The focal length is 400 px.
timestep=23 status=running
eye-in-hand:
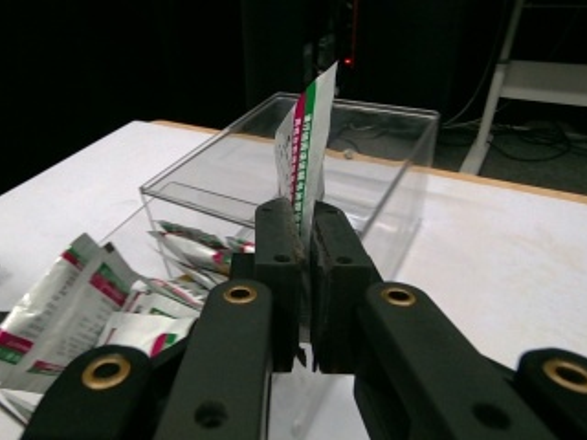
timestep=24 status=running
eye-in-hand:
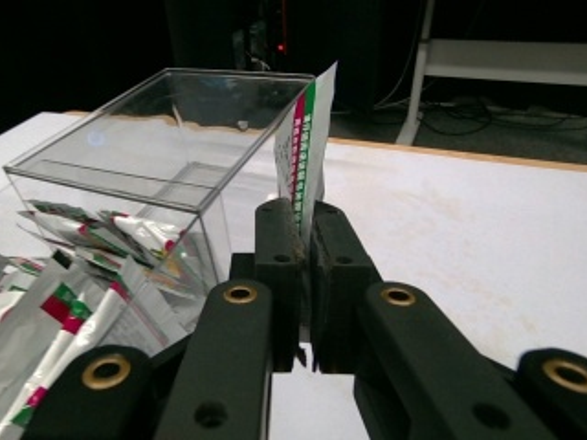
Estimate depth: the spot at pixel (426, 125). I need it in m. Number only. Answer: 1.906
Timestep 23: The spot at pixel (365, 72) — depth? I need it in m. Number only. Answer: 1.871
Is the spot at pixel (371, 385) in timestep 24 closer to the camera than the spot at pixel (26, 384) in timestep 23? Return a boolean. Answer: True
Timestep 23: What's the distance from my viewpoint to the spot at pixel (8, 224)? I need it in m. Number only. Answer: 0.434
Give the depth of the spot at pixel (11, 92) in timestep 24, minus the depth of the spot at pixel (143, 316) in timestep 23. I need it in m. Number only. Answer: 1.046
